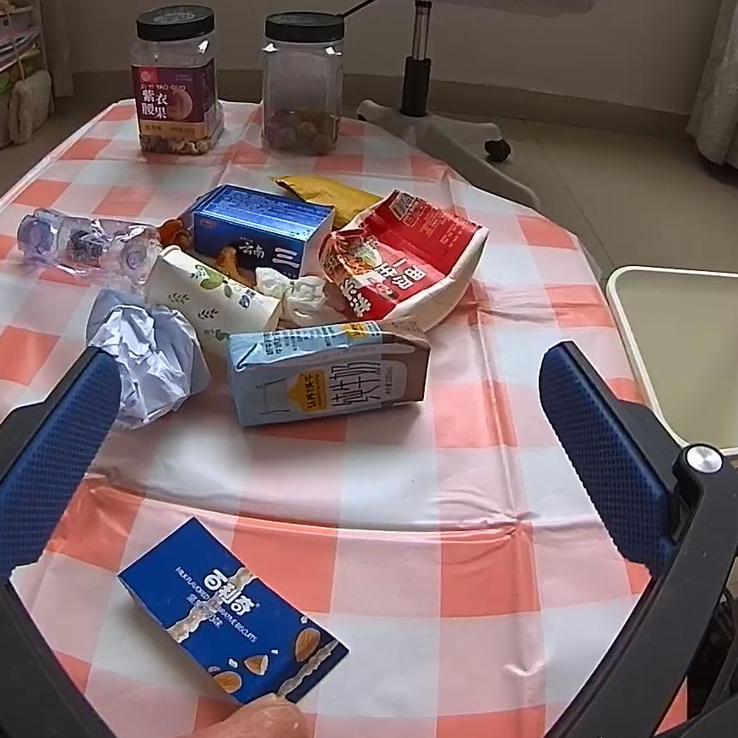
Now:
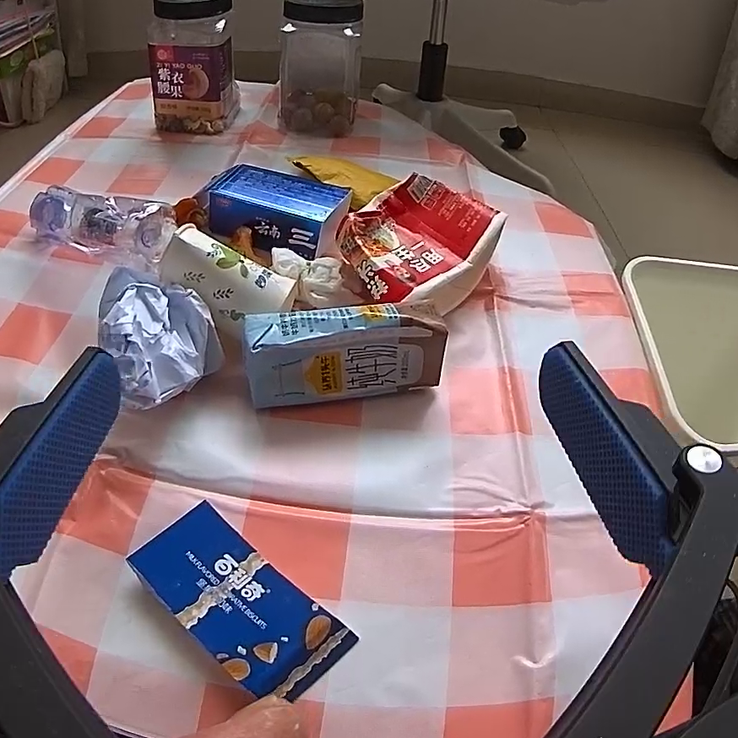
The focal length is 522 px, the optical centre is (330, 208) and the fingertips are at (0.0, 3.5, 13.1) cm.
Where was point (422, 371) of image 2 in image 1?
[406, 387]
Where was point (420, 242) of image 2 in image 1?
[402, 259]
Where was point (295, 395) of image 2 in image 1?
[280, 413]
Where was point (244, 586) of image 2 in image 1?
[233, 601]
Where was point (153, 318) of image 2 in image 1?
[139, 339]
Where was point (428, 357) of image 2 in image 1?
[411, 373]
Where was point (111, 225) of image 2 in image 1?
[96, 248]
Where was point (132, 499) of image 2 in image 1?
[122, 517]
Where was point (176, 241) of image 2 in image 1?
[161, 262]
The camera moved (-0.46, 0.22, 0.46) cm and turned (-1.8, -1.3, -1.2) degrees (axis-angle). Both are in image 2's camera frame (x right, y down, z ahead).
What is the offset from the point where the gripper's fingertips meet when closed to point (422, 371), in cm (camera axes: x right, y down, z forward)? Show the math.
Match in image 1: (406, 387)
Lens distortion: small
Without the rotation = (406, 387) rotated by (1.8, 1.3, 1.2) degrees = (414, 371)
Parallax in x = 414 - 422 = -8 px, too small to triangulate
Depth ≈ 30.9 cm
Right of the camera ≈ 5.7 cm
Down from the camera ≈ 10.1 cm
From the fingertips = (right, down, depth) - fingertips = (5.7, 10.1, 30.9) - (0.0, 3.5, 13.1) = (5.7, 6.6, 17.8) cm
Would the fingertips close on that exact spot? no
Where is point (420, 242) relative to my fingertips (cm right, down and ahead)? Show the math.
Match in image 1: (402, 259)
Lens distortion: small
Without the rotation = (402, 259) rotated by (1.8, 1.3, 1.2) degrees = (413, 244)
Parallax in x = 413 - 420 = -7 px, too small to triangulate
Depth ≈ 39.1 cm
Right of the camera = (x - centre x) · depth / focal length = (420 - 330) · 39.1 / 522 = 6.7 cm
Down from the camera = (y - centre y) · depth / focal length = (242 - 208) · 39.1 / 522 = 2.5 cm
From the fingertips = (right, down, depth) - fingertips = (6.7, 2.5, 39.1) - (0.0, 3.5, 13.1) = (6.7, -1.0, 26.0) cm
Would the fingertips close on that exact spot? no
